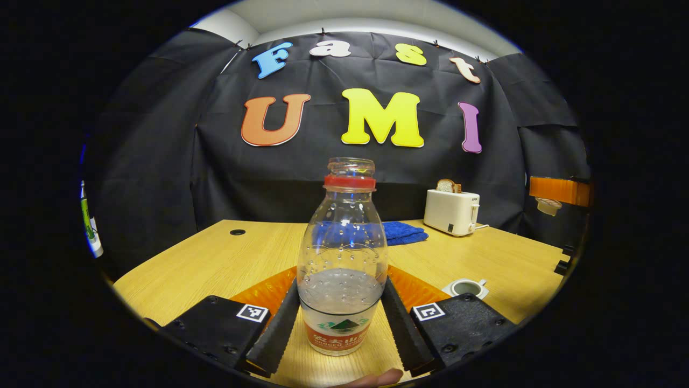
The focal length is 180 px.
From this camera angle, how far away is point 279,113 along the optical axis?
1.904ft

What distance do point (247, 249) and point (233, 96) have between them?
2.458ft

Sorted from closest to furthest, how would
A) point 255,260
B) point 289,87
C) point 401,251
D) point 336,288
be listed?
point 336,288 → point 255,260 → point 401,251 → point 289,87

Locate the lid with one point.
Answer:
(548,206)

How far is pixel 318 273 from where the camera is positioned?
90 mm

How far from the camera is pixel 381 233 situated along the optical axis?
0.101 m

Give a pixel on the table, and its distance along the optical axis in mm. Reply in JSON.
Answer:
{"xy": [216, 258], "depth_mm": 288}

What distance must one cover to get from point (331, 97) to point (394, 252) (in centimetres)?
66.2

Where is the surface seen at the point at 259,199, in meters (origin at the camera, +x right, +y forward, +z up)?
(-0.324, 0.610, -0.007)

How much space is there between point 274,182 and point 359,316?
1.950ft

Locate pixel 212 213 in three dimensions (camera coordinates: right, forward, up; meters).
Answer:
(-0.581, 0.603, -0.079)

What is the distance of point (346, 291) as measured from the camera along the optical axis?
3.47 inches

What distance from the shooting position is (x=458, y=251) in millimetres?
352

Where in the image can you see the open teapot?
(466,288)

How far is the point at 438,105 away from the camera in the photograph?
608 mm

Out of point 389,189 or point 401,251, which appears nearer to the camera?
point 401,251

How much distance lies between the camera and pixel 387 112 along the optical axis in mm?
599

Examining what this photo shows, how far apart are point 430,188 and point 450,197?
17.3 cm

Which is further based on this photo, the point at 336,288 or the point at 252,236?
the point at 252,236

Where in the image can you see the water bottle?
(342, 269)

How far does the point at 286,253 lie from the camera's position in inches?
14.84
